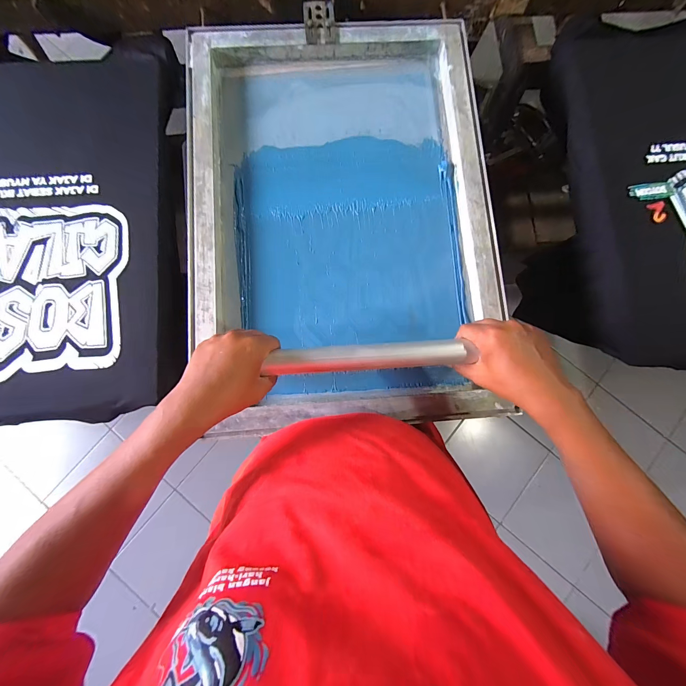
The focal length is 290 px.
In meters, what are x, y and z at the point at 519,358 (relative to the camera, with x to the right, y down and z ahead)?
(0.183, 0.017, 0.299)

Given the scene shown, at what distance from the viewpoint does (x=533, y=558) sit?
120.1cm

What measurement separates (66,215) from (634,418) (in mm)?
2090

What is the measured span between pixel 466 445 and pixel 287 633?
55.84 inches

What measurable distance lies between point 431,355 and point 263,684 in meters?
0.28

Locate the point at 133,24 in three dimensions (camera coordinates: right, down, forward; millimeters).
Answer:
(-370, -564, 511)

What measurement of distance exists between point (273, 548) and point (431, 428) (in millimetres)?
357

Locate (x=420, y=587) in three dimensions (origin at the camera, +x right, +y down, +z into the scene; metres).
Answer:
(0.051, 0.160, 0.189)

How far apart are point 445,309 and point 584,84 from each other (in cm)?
49.3

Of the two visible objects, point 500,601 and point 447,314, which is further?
point 447,314

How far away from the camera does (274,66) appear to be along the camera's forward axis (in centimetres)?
51.2

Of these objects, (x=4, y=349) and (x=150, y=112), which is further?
(x=150, y=112)

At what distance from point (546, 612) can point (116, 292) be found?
1.996ft

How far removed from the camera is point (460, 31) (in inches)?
19.62

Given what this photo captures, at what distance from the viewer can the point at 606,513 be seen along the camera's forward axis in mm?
279

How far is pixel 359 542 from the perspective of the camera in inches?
8.59

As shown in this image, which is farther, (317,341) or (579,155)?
(579,155)

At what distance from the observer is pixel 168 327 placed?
1.531ft

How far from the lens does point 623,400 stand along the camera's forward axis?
1368 mm

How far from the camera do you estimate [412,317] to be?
46.5 cm

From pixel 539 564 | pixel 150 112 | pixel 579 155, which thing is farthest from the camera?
pixel 539 564

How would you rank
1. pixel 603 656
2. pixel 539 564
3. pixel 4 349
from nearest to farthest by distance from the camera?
1. pixel 603 656
2. pixel 4 349
3. pixel 539 564

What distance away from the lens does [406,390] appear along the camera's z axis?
1.472 ft
